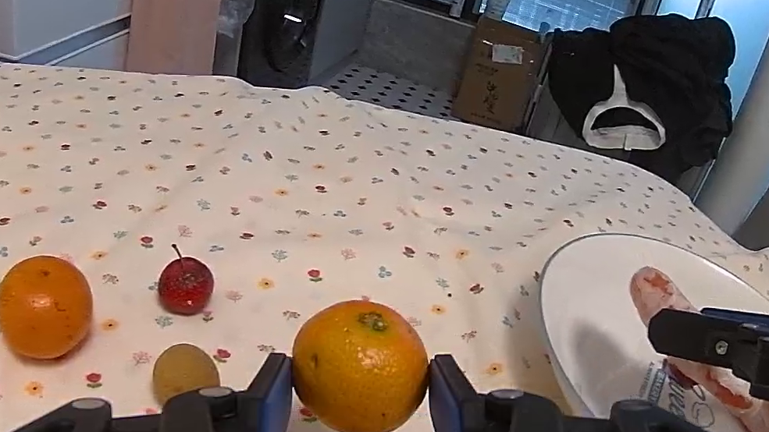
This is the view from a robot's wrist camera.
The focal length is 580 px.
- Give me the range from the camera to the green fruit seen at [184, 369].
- The estimated depth of the green fruit seen at [184, 369] from the camera is 20.4 centimeters.
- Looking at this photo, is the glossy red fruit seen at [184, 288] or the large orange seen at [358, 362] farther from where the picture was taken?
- In this photo, of the glossy red fruit seen at [184, 288] and the large orange seen at [358, 362], the more distant one is the glossy red fruit.
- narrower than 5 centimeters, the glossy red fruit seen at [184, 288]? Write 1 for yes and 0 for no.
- 1
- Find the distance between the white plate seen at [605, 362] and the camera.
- Seen from the camera, the white plate seen at [605, 362] lies at a depth of 27.9 centimeters.
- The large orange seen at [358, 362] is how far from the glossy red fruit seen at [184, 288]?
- The large orange seen at [358, 362] lies at a distance from the glossy red fruit seen at [184, 288] of about 13.2 centimeters.
